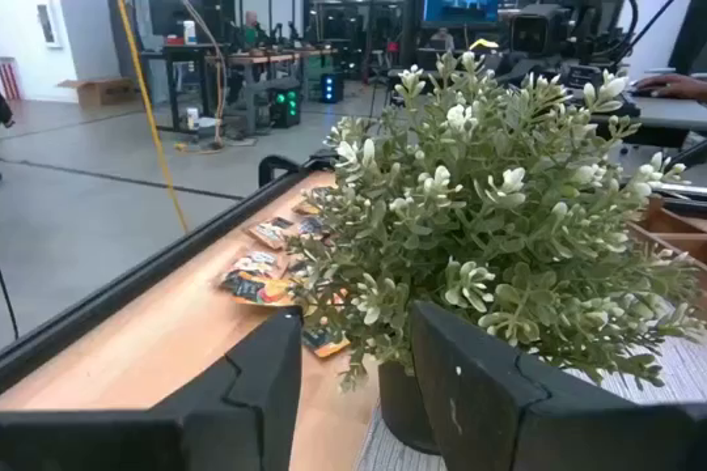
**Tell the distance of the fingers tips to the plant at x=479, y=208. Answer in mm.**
85

